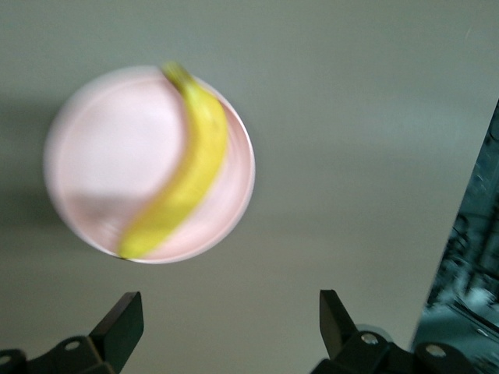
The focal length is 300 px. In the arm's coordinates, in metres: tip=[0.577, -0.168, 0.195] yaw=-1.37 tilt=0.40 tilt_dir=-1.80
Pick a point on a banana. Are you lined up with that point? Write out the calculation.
Banana: at (188, 167)
Going straight down, the gripper lands at: (181, 206)
Offset right in the image ~ 0.011 m
Offset up in the image ~ 0.038 m
Image right, in the arm's axes = (cos(yaw), sin(yaw)) = (cos(-1.37), sin(-1.37)) = (0.199, -0.980)
Image up, in the arm's axes = (-sin(yaw), cos(yaw)) = (0.980, 0.199)
Move = offset right * image right + offset up * image up = 0.011 * (0.199, -0.980) + 0.038 * (0.980, 0.199) = (0.039, -0.003) m
Goal = tip + move = (0.577, -0.168) + (0.039, -0.003) = (0.616, -0.171) m
Distance to move = sqrt(0.039**2 + (-0.003)**2) = 0.039 m
Lined up (within 0.02 m)? 0.039 >= 0.02, so no
